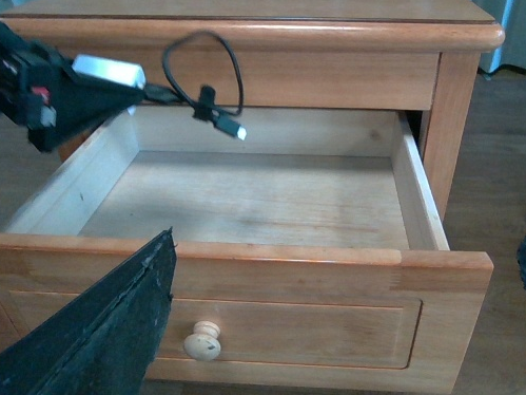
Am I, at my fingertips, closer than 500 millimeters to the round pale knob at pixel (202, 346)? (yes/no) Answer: Yes.
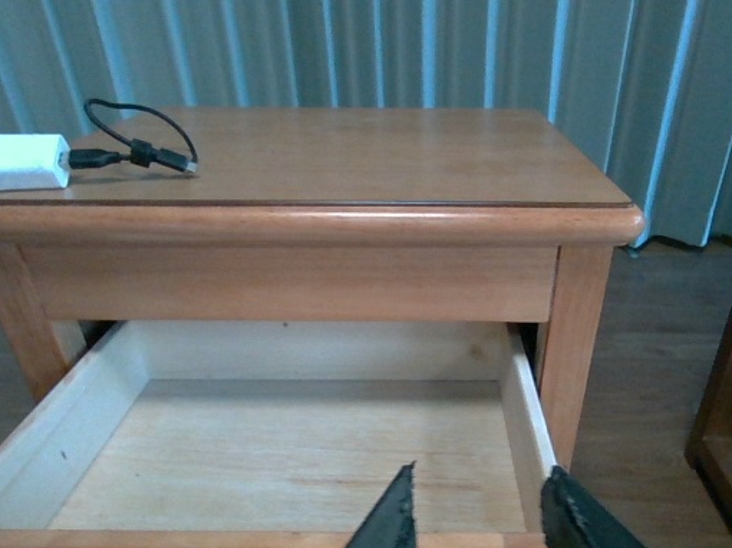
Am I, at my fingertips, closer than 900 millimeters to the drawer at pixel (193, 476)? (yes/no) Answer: Yes.
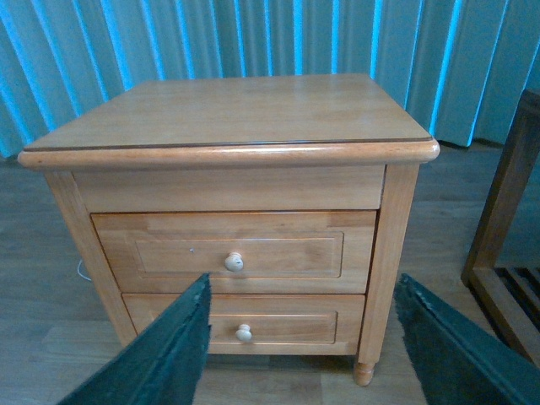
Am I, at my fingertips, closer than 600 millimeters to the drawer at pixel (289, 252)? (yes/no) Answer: Yes.
